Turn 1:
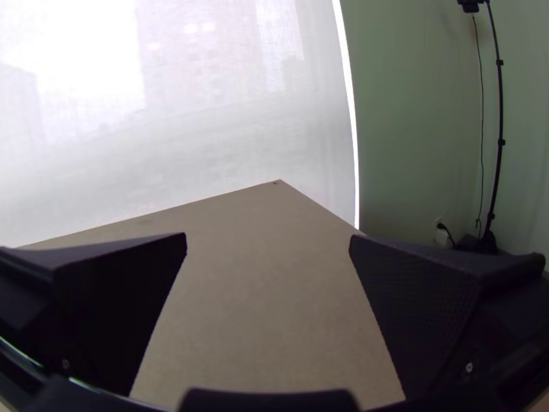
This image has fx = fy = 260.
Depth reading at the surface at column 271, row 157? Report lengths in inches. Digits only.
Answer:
25.2
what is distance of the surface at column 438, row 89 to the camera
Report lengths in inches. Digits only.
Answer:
31.8
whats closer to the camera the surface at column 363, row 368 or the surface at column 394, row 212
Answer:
surface at column 363, row 368
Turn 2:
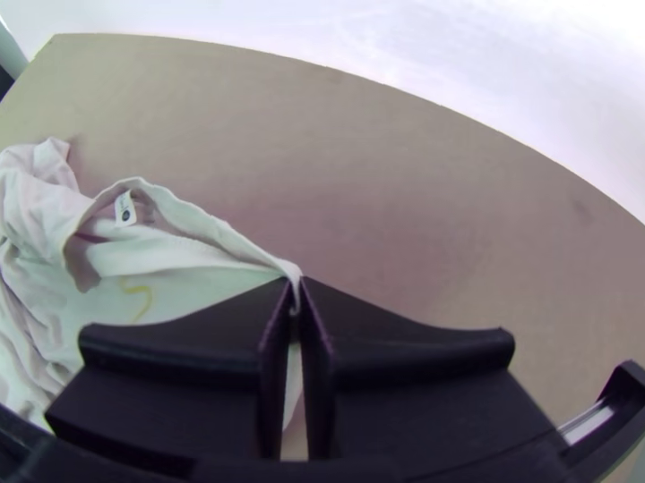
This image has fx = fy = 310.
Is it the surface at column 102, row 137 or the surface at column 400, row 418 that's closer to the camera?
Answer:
surface at column 400, row 418
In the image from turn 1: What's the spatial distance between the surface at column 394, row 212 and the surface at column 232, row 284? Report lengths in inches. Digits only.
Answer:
30.8
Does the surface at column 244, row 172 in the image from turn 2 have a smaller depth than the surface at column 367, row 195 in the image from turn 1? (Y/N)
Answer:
Y
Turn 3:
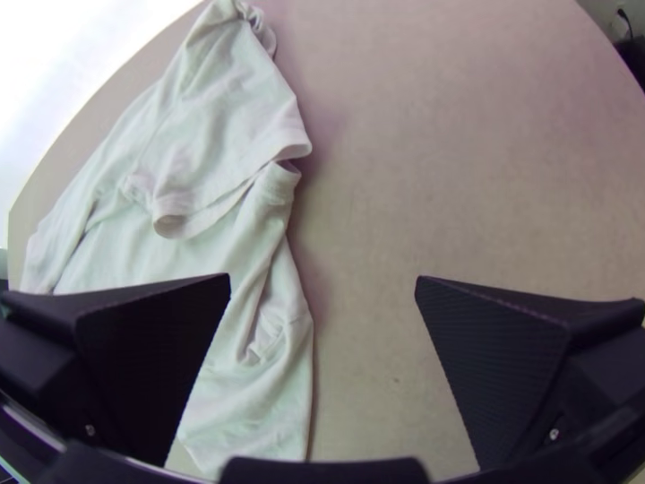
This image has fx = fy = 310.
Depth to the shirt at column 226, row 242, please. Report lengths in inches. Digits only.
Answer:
9.0
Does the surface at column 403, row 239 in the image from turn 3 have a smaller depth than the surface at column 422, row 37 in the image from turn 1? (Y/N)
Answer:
Y
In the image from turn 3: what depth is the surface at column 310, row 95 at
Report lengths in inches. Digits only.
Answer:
8.9
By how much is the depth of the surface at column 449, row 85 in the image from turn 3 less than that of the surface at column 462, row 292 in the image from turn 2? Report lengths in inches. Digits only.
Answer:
1.3
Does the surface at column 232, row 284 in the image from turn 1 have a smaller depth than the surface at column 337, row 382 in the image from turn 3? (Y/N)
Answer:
N
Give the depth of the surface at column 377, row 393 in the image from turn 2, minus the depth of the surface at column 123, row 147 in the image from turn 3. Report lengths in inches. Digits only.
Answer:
-9.8
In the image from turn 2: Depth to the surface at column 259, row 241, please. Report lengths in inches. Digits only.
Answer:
9.1
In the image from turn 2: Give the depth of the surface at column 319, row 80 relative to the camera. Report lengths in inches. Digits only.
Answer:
10.8
